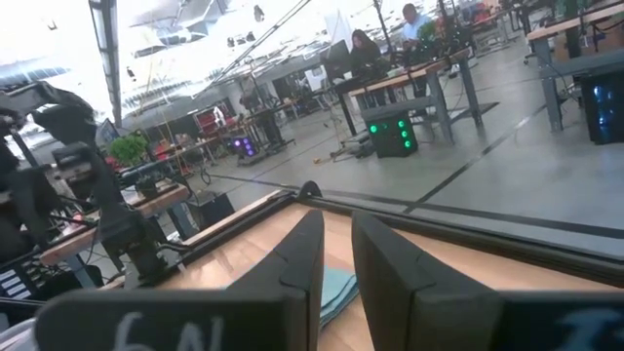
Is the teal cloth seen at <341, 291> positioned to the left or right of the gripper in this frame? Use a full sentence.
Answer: Relative to the end effector, the teal cloth seen at <341, 291> falls on the right.
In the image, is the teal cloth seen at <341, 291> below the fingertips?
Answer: Yes.
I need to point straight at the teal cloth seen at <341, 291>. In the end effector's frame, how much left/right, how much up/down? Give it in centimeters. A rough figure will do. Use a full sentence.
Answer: Aligning the claw with the teal cloth seen at <341, 291> in the gripper frame takes 3 centimetres right and 22 centimetres down.
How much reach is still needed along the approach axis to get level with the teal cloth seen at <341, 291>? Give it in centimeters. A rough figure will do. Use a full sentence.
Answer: The forward distance from the fingertips along the gripper's pointing direction to the teal cloth seen at <341, 291> is 22 centimetres.
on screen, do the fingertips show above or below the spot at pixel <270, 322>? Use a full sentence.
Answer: The fingertips appear above the spot at pixel <270, 322> in the shot.
